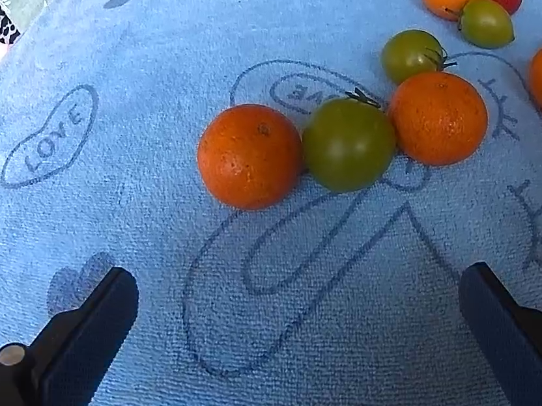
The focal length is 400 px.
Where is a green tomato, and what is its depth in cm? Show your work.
Position in the image: (347, 140)
Endpoints: (323, 185), (372, 105)
Span in the image = √((372 - 323)² + (185 - 105)²) = 94 px
Actual span ≈ 3.4 cm
Distance from the camera = focal length × actual span / span in the image = 400 × 3.4 / 94 = 14.5 cm
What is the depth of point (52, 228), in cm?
15.6
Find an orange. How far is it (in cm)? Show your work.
Position in the image: (249, 152)
Endpoints: (197, 157), (302, 157)
Span in the image = 302 - 197 = 105 px
Actual span ≈ 3.7 cm
Distance from the camera = focal length × actual span / span in the image = 400 × 3.7 / 105 = 14.1 cm
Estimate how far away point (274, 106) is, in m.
0.190
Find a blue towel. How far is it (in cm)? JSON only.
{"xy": [300, 358], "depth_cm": 11.4}
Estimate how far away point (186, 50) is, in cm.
23.3
